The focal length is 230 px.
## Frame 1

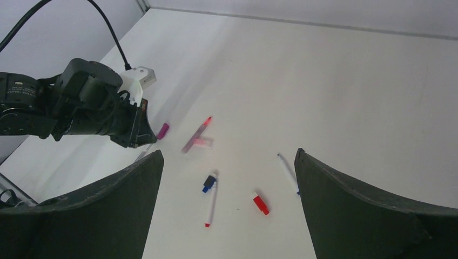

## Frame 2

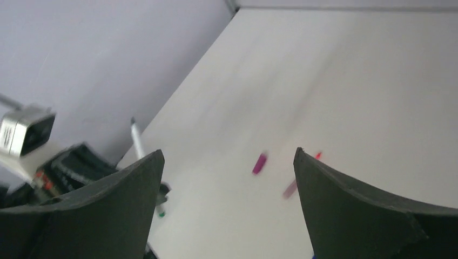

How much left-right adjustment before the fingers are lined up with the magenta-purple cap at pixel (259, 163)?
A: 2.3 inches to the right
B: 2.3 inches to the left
A
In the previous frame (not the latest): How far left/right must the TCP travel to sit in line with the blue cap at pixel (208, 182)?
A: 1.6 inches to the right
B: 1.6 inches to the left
B
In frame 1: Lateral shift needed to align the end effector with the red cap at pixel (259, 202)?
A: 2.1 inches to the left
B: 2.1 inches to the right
B
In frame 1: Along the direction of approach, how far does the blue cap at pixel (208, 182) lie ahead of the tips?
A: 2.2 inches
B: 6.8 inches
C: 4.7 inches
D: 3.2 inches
C
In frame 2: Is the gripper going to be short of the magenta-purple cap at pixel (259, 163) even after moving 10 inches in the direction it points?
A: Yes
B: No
B
